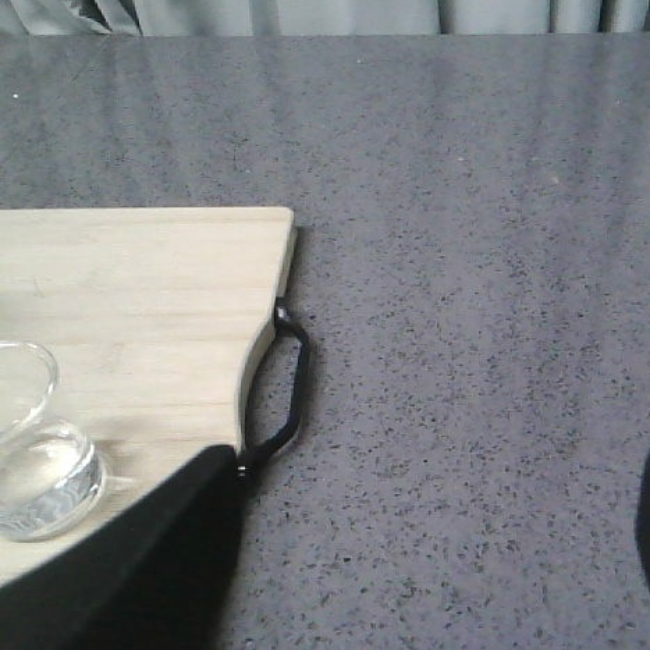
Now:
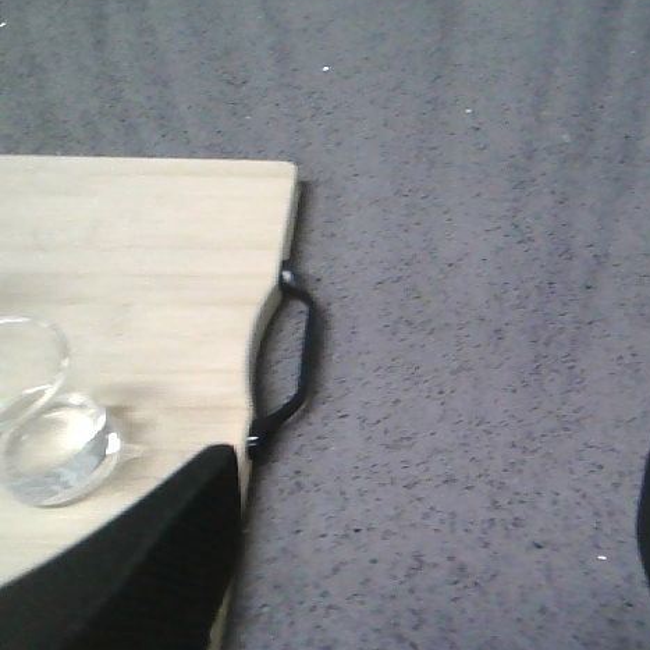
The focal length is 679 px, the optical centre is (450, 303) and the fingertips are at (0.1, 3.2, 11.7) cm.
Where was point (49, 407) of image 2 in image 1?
[35, 439]
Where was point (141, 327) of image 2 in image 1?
[133, 364]
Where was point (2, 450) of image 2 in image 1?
out of view
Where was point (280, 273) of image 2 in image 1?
[275, 309]
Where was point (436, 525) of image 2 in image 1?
[428, 551]
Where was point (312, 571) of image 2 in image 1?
[299, 602]
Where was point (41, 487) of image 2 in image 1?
[21, 519]
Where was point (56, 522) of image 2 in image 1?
[35, 554]
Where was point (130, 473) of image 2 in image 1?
[115, 506]
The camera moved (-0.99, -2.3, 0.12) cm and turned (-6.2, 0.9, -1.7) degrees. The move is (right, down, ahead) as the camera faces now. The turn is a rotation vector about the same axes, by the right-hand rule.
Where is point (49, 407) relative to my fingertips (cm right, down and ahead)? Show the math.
In image 1: (35, 439)
Lens distortion: small
Corrected for the turn = (35, 439) rotated by (6.2, -0.9, 1.7) degrees = (24, 352)
Parallax in y = 352 − 407 = -55 px
Pixels from centre = 352 − 303 = 49 px
Depth = (focal length × move down − pixels from centre × move ahead) / parallax = (679 × (-2.3) − 49 × 0.12) / (-55) = (-1561.7 − 5.88) / (-55) = -1567.58 / (-55) = 28.5 cm
Right of the camera ≈ -16.6 cm
Down from the camera ≈ 4.3 cm
From the fingertips = (right, down, depth) − fingertips = (-16.6, 4.3, 28.5) − (0.1, 3.2, 11.7) = (-16.7, 1.1, 16.8) cm
If I closed now, would that point be between the fingertips? no
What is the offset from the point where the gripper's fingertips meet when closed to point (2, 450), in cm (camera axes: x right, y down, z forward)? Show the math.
In image 1: out of view, so can't triangulate
Depth by eye ≈ 26.7 cm
Right of the camera ≈ -17.4 cm
Down from the camera ≈ 5.7 cm
From the fingertips = (right, down, depth) − fingertips = (-17.4, 5.7, 26.7) − (0.1, 3.2, 11.7) = (-17.5, 2.5, 15.0) cm
If I closed now, would that point be between the fingertips? no
